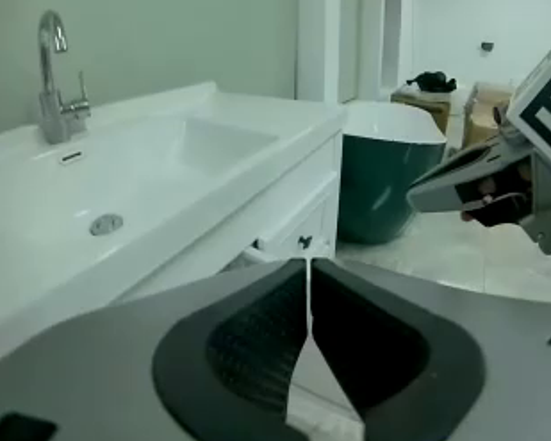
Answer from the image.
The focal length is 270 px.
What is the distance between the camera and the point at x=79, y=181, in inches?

21 inches, roughly.

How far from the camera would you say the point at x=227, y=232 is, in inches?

Maybe 15 inches.

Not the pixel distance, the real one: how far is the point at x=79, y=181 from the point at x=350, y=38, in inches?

Somewhere around 85 inches.

